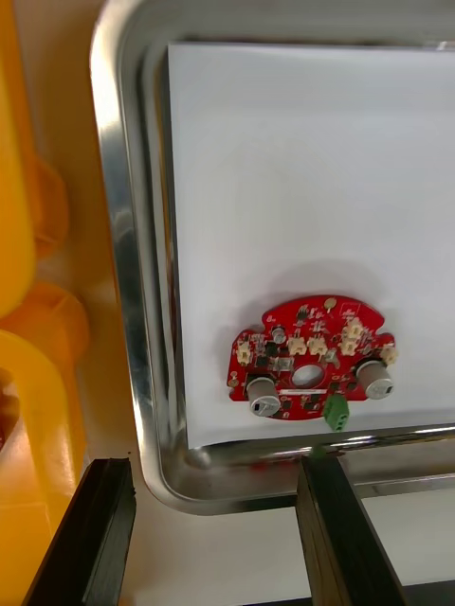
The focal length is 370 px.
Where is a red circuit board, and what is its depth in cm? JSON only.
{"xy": [336, 335], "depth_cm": 19.5}
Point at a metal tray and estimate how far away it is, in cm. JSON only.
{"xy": [128, 49], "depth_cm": 13.0}
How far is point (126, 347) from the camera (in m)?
0.169
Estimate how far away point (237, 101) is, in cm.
16.3
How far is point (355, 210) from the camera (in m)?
0.186
